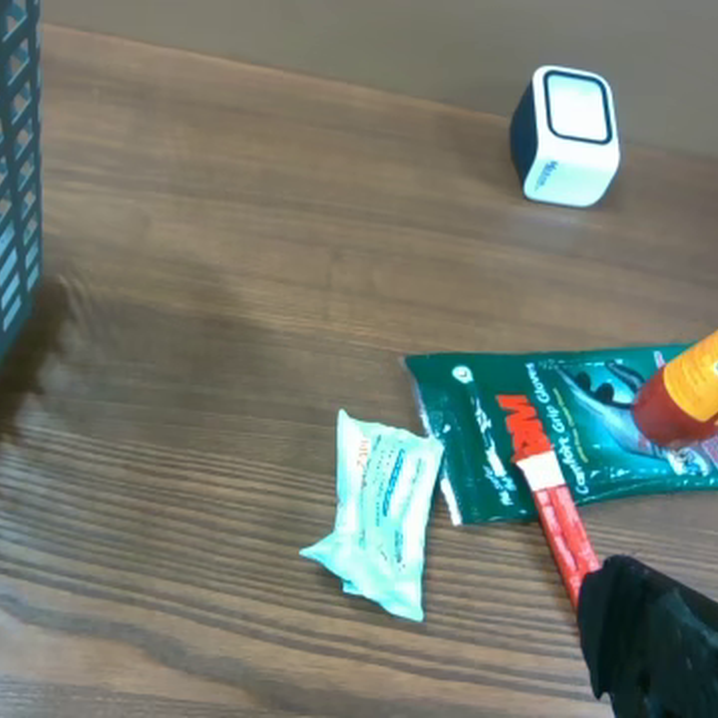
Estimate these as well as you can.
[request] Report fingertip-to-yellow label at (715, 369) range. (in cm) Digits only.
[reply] 43.7
